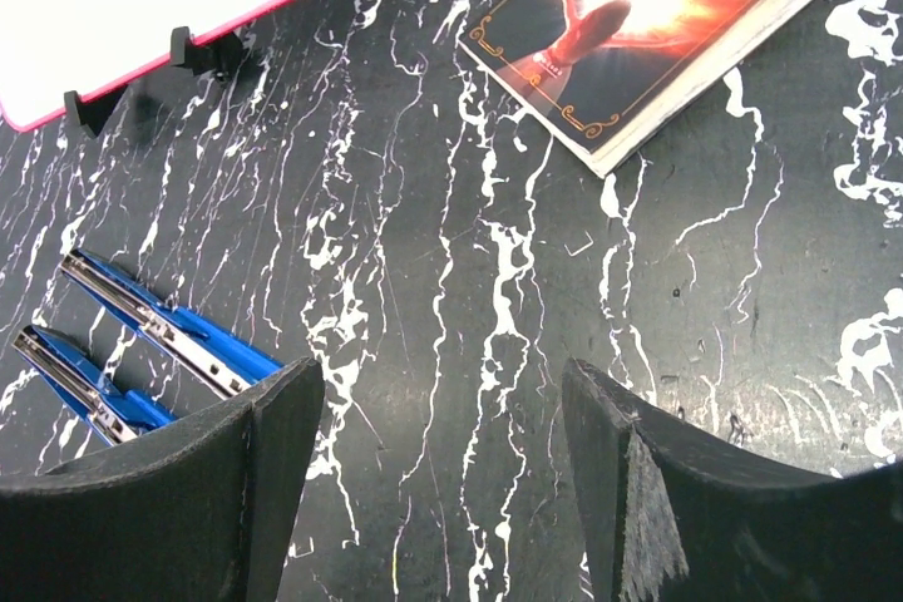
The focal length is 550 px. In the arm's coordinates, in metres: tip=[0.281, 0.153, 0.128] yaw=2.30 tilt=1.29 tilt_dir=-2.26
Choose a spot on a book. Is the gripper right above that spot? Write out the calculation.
Book: at (605, 63)
Going straight down, the gripper lands at: (566, 429)
Error right in the image ≈ 0.041 m
Error up in the image ≈ 0.179 m
Image right, in the arm's axes = (cos(yaw), sin(yaw)) = (cos(2.30), sin(2.30)) = (-0.666, 0.746)
Image up, in the arm's axes = (-sin(yaw), cos(yaw)) = (-0.746, -0.666)
Move = error right × image right + error up × image up = 0.041 × (-0.666, 0.746) + 0.179 × (-0.746, -0.666) = (-0.161, -0.089) m
Goal = tip + move = (0.281, 0.153) + (-0.161, -0.089) = (0.120, 0.064) m
Distance to move = √((-0.161)² + (-0.089)²) = 0.184 m
Lined up (within 0.02 m)? 0.184 ≥ 0.02, so no
